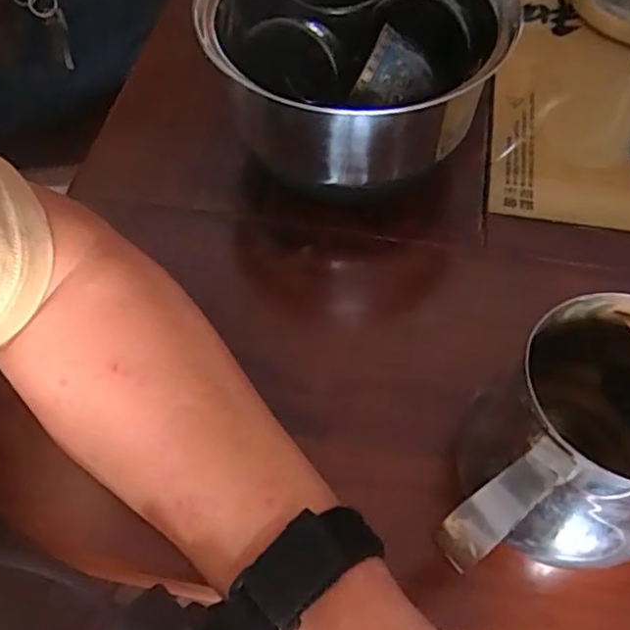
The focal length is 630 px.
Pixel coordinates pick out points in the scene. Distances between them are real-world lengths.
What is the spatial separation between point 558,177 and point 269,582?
0.505m

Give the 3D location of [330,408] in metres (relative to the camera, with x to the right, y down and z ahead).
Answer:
(0.007, 0.046, 0.309)

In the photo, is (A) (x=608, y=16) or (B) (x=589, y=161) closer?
(A) (x=608, y=16)

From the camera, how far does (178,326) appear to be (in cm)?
26.3

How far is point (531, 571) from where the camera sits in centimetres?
27.1

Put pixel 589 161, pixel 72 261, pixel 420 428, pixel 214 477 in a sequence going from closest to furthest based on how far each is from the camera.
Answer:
pixel 214 477
pixel 72 261
pixel 420 428
pixel 589 161

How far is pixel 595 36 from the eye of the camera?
47.2 cm

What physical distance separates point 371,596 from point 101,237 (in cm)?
18.5

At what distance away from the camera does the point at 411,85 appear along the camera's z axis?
0.305m

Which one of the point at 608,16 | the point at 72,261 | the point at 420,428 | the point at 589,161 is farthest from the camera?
the point at 589,161

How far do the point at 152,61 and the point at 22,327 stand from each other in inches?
11.95

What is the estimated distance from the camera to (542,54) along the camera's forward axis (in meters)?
0.501

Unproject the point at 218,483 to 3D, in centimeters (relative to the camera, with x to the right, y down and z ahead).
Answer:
(-3.7, 6.3, 23.5)

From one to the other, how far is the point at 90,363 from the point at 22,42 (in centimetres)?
63.2

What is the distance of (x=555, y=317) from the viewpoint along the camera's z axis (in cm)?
23.2

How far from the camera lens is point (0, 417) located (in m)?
0.322

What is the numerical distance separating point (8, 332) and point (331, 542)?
159 millimetres

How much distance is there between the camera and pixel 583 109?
0.533 meters

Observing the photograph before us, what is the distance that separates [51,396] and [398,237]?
0.678 feet

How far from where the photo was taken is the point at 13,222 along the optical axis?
245 mm

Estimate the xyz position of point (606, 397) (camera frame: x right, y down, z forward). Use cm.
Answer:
(13.2, 3.7, 28.6)

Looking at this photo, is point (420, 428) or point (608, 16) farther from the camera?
point (608, 16)

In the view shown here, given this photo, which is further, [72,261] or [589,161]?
[589,161]
